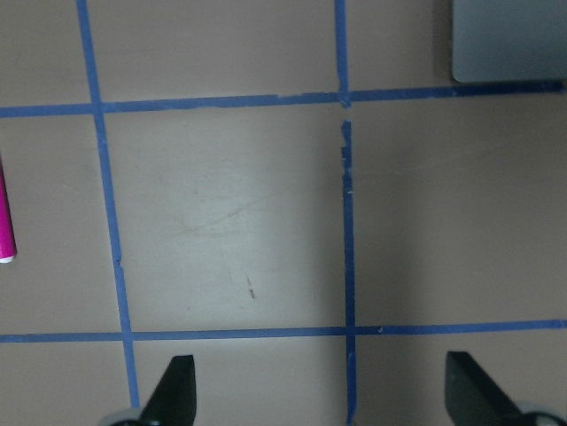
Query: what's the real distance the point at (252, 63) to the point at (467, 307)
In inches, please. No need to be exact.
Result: ~13 in
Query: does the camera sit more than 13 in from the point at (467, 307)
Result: yes
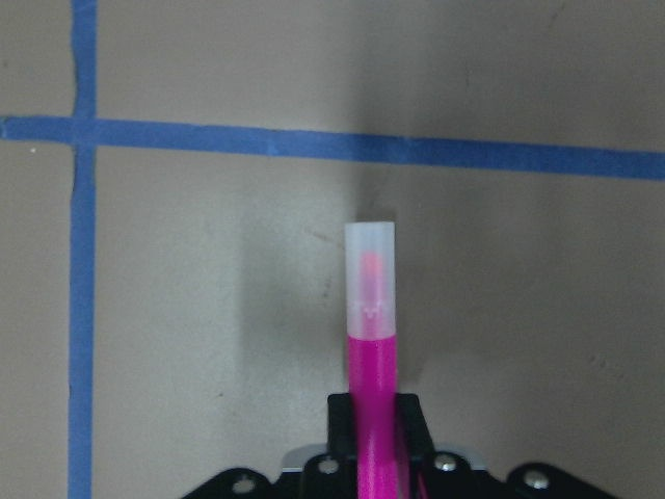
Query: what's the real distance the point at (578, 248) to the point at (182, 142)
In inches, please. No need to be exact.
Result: ~6 in
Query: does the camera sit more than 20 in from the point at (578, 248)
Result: no
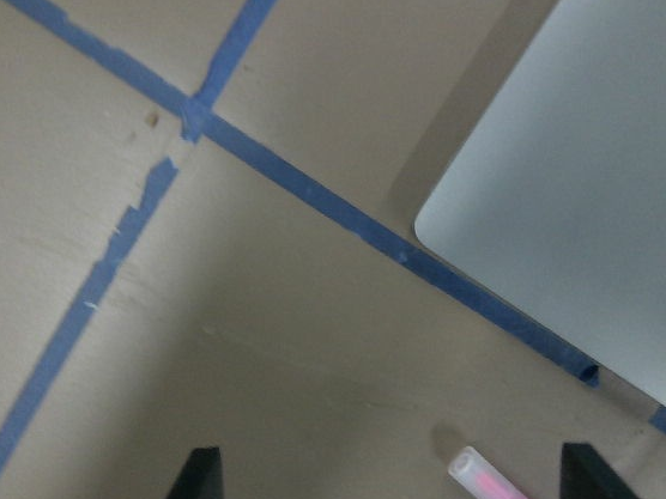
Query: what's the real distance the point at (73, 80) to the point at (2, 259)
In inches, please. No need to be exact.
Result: ~3 in
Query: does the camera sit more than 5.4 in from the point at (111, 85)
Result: yes
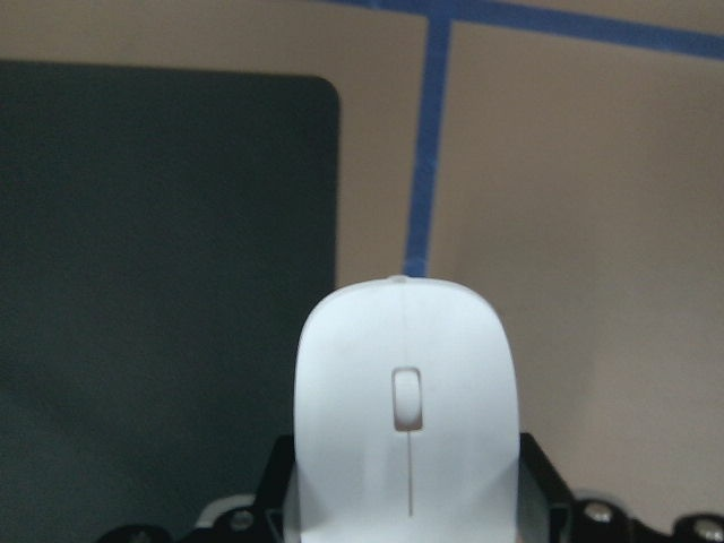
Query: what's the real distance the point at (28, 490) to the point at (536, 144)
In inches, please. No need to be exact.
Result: ~10 in
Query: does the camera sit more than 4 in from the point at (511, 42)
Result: yes
